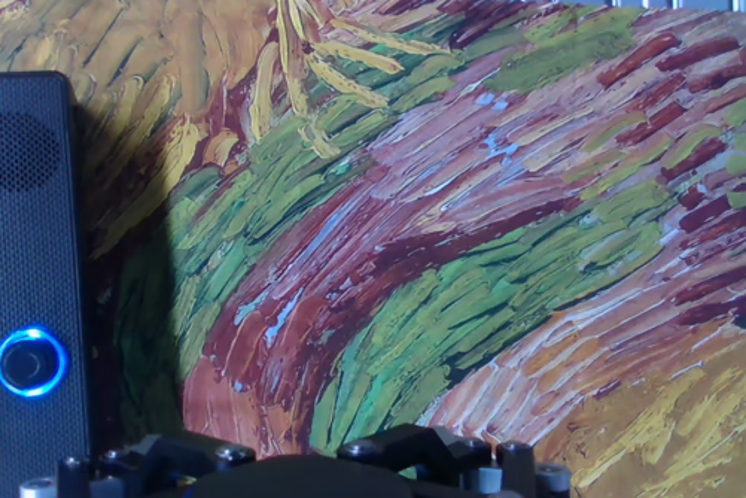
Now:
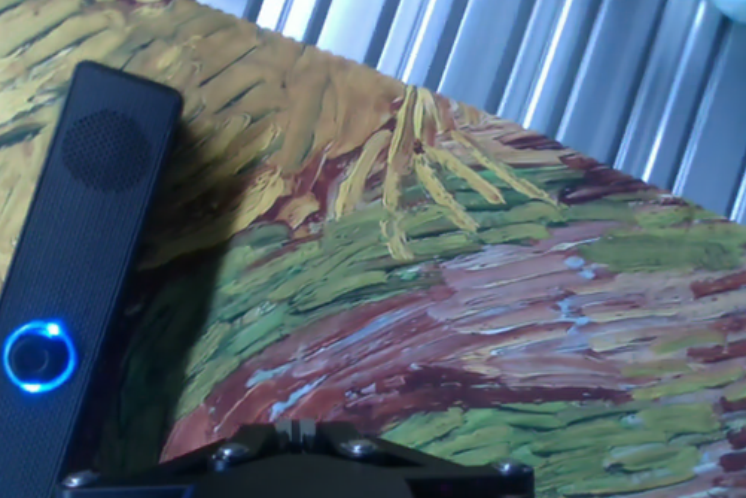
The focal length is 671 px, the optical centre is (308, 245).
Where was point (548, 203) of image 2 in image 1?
[443, 54]
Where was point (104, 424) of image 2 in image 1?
[120, 407]
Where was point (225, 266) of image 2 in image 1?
[173, 224]
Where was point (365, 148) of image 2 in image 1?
[259, 66]
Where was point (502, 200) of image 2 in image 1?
[400, 67]
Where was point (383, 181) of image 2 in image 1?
[286, 91]
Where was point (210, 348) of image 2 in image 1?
[189, 303]
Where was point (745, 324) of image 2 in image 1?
[658, 95]
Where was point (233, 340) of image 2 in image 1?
[207, 288]
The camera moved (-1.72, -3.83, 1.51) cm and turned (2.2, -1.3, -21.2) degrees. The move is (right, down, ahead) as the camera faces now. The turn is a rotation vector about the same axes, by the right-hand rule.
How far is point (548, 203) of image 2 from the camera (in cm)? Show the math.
Match in image 1: (443, 54)
Lens distortion: small
Corrected for the turn = (443, 54) rotated by (-2.2, 1.3, 21.2) degrees = (513, 144)
Parallax in y = 144 - 203 = -59 px
Pixels from centre = 144 - 245 = -101 px
Depth = (focal length · move down - pixels from centre · move ahead) / parallax = (671 · (-3.83) - (-101) · 1.51) / (-59) = (-2569.93 - (-152.51)) / (-59) = -2417.42 / (-59) = 41.0 cm
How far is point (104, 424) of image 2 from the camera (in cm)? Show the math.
Match in image 1: (120, 407)
Lens distortion: small
Corrected for the turn = (120, 407) rotated by (-2.2, 1.3, 21.2) degrees = (84, 356)
Parallax in y = 356 - 424 = -68 px
Pixels from centre = 356 - 245 = 111 px
Depth = (focal length · move down - pixels from centre · move ahead) / parallax = (671 · (-3.83) - 111 · 1.51) / (-68) = (-2569.93 - 167.61) / (-68) = -2737.54 / (-68) = 40.3 cm
